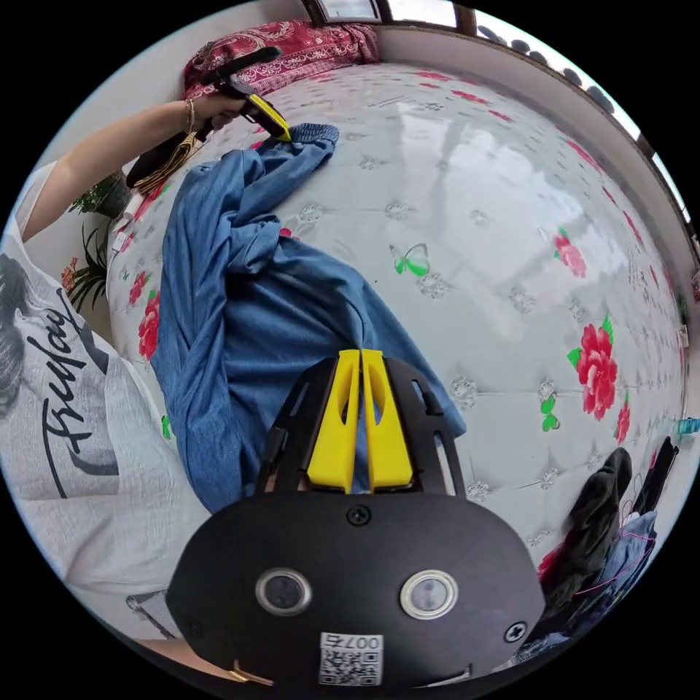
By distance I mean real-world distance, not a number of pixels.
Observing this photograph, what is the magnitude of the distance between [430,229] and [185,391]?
27.2cm

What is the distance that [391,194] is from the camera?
0.611ft

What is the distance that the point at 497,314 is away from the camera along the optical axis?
0.523ft

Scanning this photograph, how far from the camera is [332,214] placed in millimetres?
192

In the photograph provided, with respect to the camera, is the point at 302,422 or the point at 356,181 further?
the point at 356,181

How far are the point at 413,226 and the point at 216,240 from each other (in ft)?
0.65

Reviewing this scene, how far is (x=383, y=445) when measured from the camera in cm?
6.7

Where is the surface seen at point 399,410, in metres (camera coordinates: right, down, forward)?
(0.019, 0.022, 0.078)

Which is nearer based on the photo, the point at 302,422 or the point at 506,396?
the point at 302,422

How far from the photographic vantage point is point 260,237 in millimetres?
164

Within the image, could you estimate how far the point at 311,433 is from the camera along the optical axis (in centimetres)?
7.1

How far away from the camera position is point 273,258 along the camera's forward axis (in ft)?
0.55

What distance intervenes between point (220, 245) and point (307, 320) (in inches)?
4.61

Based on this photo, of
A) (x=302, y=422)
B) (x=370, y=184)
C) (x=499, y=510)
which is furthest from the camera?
(x=370, y=184)

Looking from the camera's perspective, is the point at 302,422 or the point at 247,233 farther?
the point at 247,233

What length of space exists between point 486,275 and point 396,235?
98mm

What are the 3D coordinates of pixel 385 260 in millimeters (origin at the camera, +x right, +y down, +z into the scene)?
(32, -91, 178)

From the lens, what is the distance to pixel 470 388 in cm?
15.7

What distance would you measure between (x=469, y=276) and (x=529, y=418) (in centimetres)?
14.9

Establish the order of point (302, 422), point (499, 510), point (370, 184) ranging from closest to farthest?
point (302, 422), point (499, 510), point (370, 184)

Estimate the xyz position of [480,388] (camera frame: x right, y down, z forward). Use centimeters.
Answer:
(11.3, 2.7, 15.6)

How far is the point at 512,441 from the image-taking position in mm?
146

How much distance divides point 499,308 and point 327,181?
0.25m
